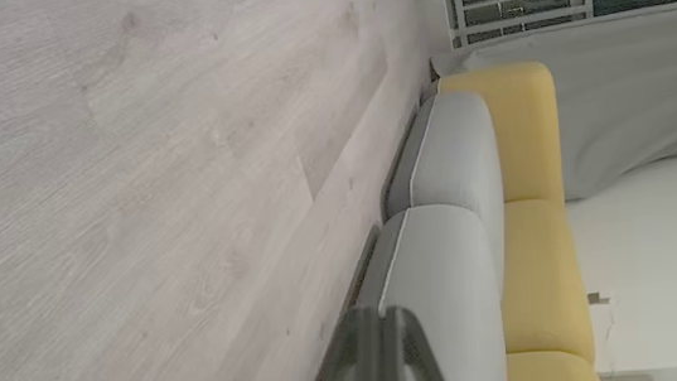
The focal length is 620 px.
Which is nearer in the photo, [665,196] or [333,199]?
[333,199]

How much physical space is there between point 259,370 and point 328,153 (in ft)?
2.404

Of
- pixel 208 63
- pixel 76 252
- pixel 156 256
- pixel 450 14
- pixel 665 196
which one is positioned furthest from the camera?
pixel 450 14

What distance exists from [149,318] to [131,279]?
0.194ft

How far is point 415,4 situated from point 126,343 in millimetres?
3136

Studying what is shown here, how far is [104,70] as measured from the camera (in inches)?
32.67

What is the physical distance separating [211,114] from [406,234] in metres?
0.897

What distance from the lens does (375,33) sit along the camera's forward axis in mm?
2438

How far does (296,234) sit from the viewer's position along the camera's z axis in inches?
54.47

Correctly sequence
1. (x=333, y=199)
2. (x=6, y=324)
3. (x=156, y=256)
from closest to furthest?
(x=6, y=324)
(x=156, y=256)
(x=333, y=199)

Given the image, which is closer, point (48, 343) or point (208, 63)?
point (48, 343)

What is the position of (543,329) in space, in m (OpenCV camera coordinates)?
(0.754, 0.512, 2.187)

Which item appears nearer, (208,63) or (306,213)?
(208,63)

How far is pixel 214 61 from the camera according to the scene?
1.124 m

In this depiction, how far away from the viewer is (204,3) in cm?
112.2

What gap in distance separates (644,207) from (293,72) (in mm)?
2824

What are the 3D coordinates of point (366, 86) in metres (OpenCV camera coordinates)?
(0.097, -0.362, 2.202)

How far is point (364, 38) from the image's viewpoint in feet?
7.407

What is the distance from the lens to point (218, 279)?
101.8 centimetres

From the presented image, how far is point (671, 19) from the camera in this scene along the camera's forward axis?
11.681ft

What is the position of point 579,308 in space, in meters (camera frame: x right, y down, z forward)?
(0.941, 0.459, 2.320)

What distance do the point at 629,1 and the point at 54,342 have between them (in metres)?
4.117

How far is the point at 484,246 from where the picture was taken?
183.0 cm
